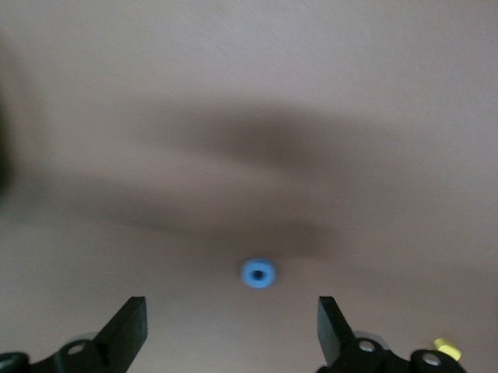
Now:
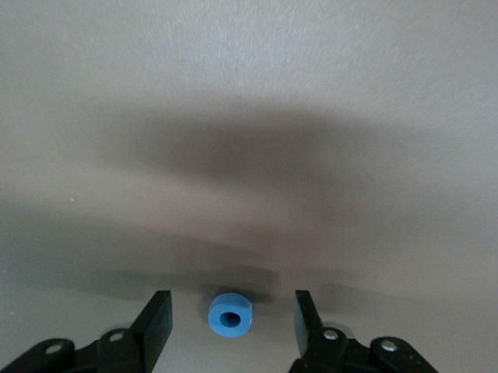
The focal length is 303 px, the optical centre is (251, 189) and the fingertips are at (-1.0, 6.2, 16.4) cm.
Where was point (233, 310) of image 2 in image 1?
[259, 269]
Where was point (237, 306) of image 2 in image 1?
[263, 266]
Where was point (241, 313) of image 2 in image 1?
[266, 271]
